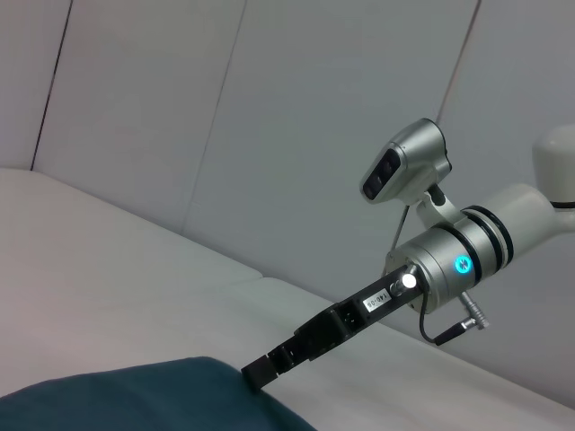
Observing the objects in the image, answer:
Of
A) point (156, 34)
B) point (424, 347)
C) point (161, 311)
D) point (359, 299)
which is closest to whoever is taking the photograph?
point (359, 299)

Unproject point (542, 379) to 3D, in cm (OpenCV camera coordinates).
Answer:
(36.5, 22.5, 77.6)

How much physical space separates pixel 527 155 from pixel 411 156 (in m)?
0.378

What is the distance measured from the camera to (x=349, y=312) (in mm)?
438

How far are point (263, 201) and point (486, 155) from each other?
36.9 cm

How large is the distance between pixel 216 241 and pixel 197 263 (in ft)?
0.417

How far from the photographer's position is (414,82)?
2.782 ft

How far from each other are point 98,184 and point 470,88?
2.356 feet

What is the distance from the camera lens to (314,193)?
0.920m

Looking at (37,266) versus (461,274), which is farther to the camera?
(37,266)

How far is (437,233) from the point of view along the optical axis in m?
0.492

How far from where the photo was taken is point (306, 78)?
92.0cm

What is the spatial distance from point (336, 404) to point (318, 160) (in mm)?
471

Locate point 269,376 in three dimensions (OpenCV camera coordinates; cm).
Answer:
(-1.1, 13.1, 45.7)

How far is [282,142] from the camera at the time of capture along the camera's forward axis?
940 millimetres

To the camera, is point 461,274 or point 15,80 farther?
point 15,80

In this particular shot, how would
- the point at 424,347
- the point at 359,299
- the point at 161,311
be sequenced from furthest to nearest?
the point at 424,347
the point at 161,311
the point at 359,299

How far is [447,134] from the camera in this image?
0.834 m

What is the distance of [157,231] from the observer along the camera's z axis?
0.997 m

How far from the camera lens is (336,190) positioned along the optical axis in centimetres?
90.4

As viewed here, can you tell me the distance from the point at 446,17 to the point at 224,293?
1.723 ft

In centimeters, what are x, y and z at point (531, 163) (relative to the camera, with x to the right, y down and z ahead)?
(35.5, -7.9, 78.6)

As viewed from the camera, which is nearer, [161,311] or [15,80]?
[161,311]
